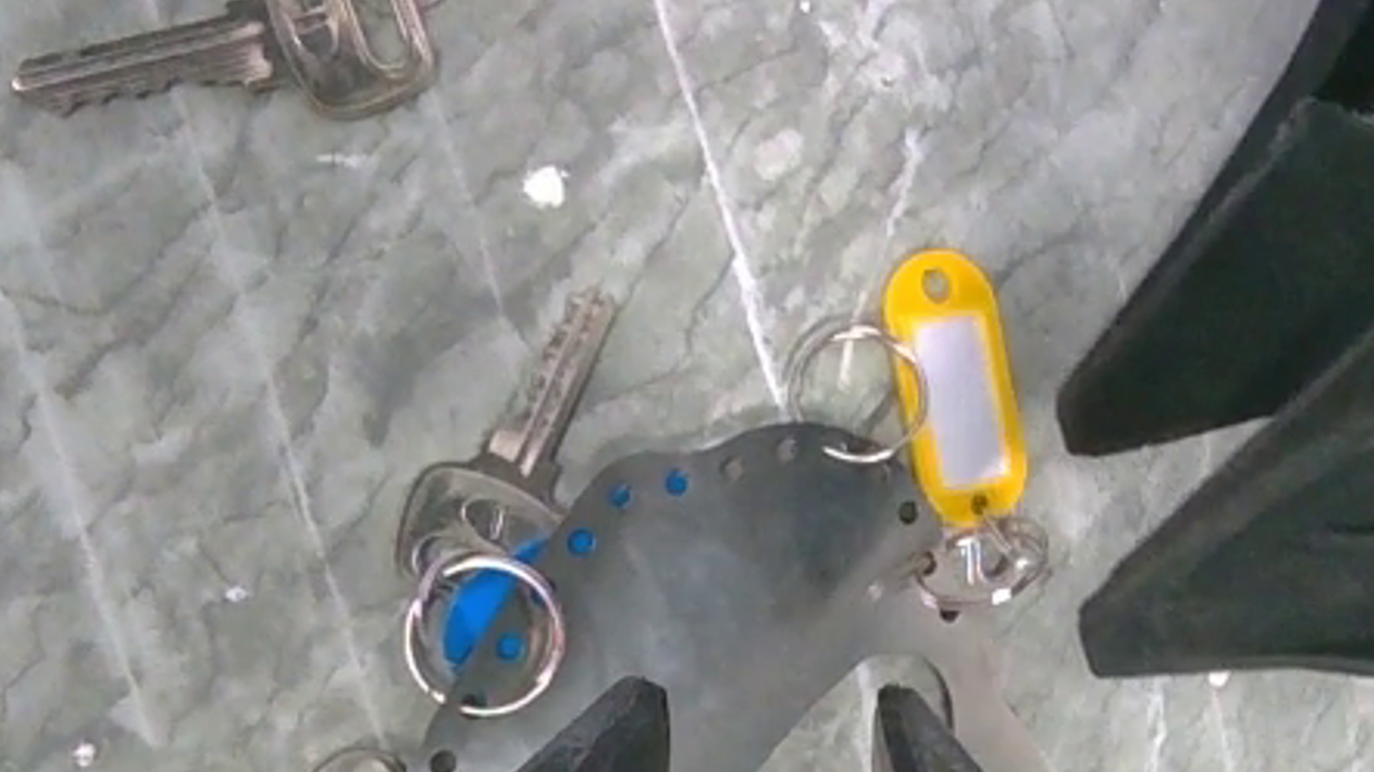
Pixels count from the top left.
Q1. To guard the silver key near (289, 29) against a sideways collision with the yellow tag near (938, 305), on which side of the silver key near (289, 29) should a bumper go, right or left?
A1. right

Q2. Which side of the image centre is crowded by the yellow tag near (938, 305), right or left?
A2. right

